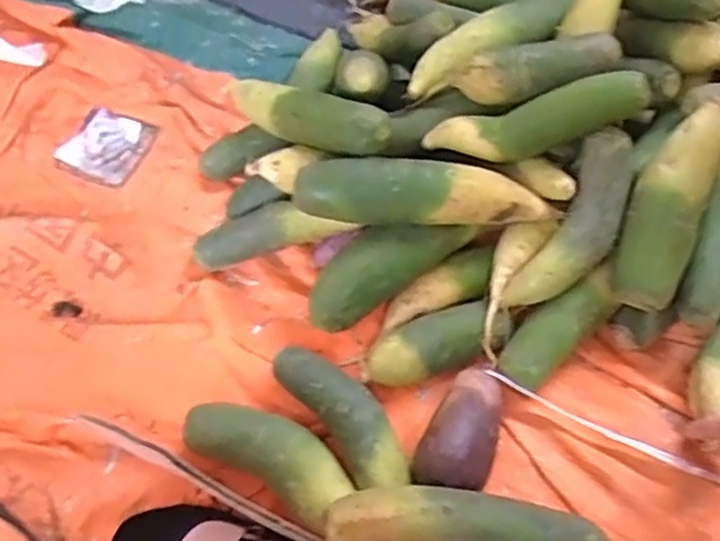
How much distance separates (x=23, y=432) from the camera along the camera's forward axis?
72.6cm

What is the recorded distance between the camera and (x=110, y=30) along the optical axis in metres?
1.11

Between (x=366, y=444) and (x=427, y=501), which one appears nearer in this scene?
(x=427, y=501)

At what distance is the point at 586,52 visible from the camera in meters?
0.69

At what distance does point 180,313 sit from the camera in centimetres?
80.1

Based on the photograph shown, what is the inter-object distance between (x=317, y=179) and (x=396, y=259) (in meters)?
0.12

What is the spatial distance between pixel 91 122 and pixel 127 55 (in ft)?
0.41

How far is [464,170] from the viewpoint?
711 mm

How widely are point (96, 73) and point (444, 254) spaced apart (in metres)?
0.63

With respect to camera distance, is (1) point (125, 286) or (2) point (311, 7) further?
(2) point (311, 7)

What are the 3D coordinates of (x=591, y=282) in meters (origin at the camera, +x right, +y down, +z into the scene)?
(0.238, 0.012, 0.721)

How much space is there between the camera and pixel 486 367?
72.6cm

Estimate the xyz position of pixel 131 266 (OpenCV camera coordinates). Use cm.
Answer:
(-27.2, -0.5, 83.2)

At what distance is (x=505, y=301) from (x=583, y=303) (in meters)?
0.08

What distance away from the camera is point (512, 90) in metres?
0.71

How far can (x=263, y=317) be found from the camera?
2.656 ft

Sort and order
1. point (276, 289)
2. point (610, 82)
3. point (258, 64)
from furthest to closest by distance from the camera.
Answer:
point (258, 64) > point (276, 289) > point (610, 82)

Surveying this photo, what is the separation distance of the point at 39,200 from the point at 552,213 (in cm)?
65.7

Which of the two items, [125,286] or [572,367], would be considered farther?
[125,286]

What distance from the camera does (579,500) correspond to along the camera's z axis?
66.9cm

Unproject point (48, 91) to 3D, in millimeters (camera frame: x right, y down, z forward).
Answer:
(-452, -260, 1020)

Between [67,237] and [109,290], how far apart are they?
0.10 m

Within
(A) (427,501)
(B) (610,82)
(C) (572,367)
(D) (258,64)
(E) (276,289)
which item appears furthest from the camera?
(D) (258,64)
